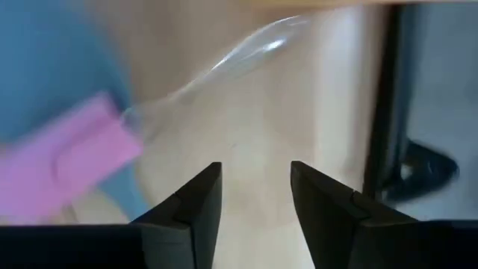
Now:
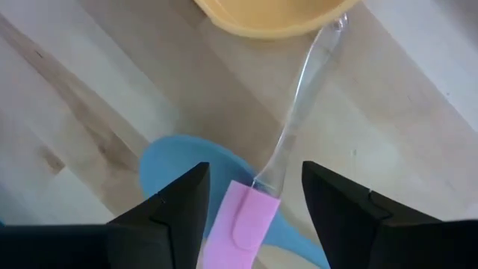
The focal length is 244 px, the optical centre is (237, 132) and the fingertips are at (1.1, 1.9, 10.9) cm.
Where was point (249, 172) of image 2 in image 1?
[124, 99]
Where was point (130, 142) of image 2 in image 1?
out of view
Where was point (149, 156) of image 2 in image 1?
out of view
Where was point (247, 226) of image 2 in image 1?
[86, 154]
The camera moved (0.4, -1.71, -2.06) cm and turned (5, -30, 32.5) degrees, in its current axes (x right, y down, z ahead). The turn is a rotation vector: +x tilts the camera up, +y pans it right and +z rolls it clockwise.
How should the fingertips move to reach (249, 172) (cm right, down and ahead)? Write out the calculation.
Same point in image 1: (124, 99)
Lens distortion: small
Without the rotation = (124, 99) rotated by (-5, 30, -32.5) degrees = (259, 148)
Shift in y = 148 - 172 = -24 px
Pixels from centre = 148 - 132 = 16 px
Depth = (focal length × move down - pixels from centre × move ahead) / shift = (244 × (-1.71) - 16 × (-2.06)) / (-24) = (-417.24 - (-32.96)) / (-24) = -384.28 / (-24) = 16.0 cm
Right of the camera = (x - centre x) × depth / focal length = (249 - 237) × 16.0 / 244 = 0.8 cm
Down from the camera = (y - centre y) × depth / focal length = (172 - 132) × 16.0 / 244 = 2.6 cm
From the fingertips = (right, down, depth) - fingertips = (0.8, 2.6, 16.0) - (1.1, 1.9, 10.9) = (-0.3, 0.7, 5.1) cm
If I closed now, would that point be between the fingertips? no
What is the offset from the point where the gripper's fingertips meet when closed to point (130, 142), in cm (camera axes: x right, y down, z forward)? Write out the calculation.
Same point in image 1: out of view, so can't triangulate
Depth ≈ 17.0 cm
Right of the camera = (x - centre x) × depth / focal length = (130 - 237) × 17.0 / 244 = -7.5 cm
Down from the camera = (y - centre y) × depth / focal length = (142 - 132) × 17.0 / 244 = 0.7 cm
From the fingertips = (right, down, depth) - fingertips = (-7.5, 0.7, 17.0) - (1.1, 1.9, 10.9) = (-8.6, -1.2, 6.1) cm
If I closed now, would that point be between the fingertips? no
